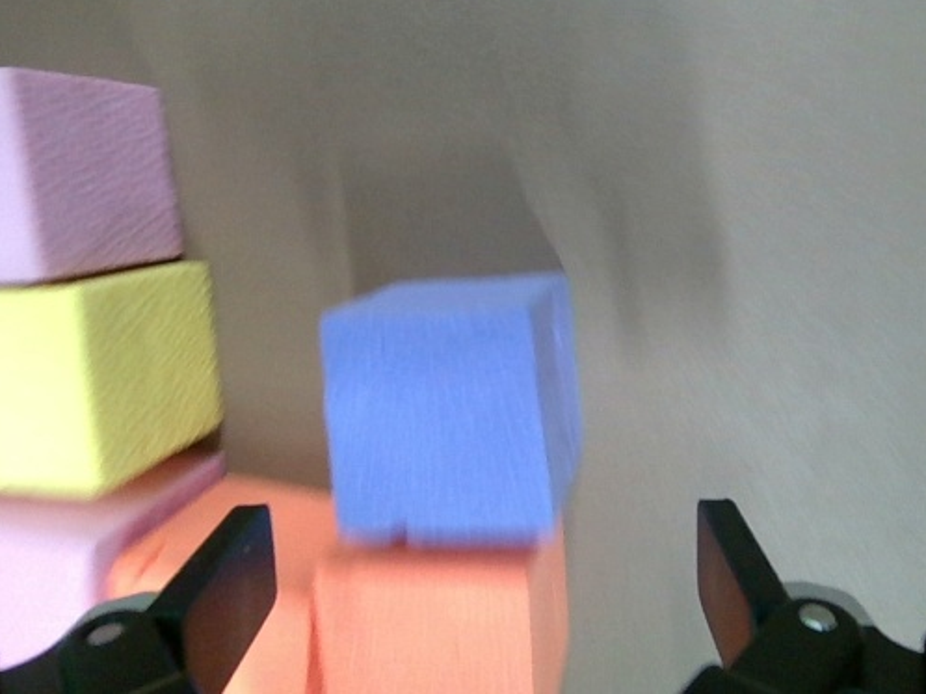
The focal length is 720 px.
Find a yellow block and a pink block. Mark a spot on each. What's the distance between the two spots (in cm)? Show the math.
Yellow block: at (77, 382), depth ≈ 20.2 cm
Pink block: at (52, 162), depth ≈ 20.6 cm
Offset across the image ≈ 6.3 cm
Depth offset = 20.6 - 20.2 = 0.4 cm
Straight-line distance = sqrt(offset across the image^2 + depth offset^2) = sqrt(6.3^2 + 0.4^2) = 6.3 cm
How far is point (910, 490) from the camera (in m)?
0.225
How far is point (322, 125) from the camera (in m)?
0.245
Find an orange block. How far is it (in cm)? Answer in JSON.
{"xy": [279, 665], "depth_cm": 19.9}
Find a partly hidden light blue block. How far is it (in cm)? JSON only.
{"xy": [452, 382], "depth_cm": 17.3}
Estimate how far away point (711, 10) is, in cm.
22.0
